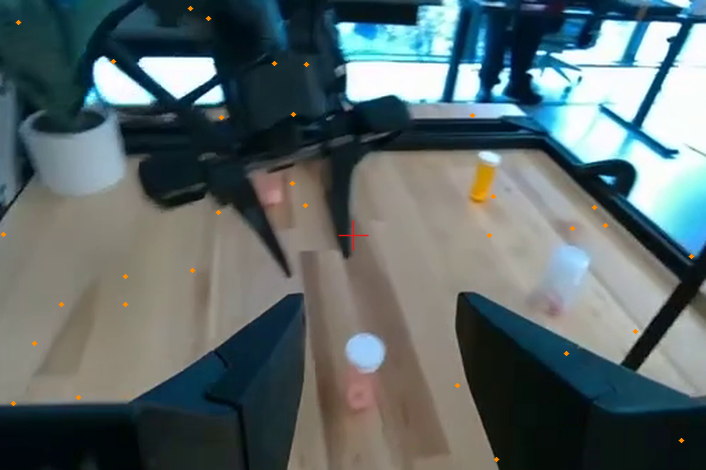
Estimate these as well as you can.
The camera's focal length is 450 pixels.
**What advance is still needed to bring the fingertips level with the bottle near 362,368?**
Measured along the approach axis, the fingertips are short of the bottle near 362,368 by 5.8 inches.

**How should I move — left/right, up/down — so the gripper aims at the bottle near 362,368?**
The lateral and vertical move bringing the gripper in line with the bottle near 362,368 is 0.0 inches to the left and 5.2 inches down.

